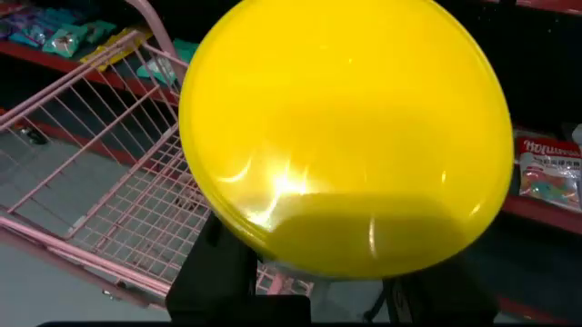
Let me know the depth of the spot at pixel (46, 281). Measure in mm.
1096 mm.

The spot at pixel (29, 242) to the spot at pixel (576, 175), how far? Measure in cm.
103.4 cm.

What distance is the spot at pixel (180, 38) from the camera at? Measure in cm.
101.6 cm.

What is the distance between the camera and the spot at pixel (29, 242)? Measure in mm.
431 mm.

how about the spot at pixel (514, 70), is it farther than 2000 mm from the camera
Nope.

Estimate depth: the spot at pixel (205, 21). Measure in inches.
36.8 in.

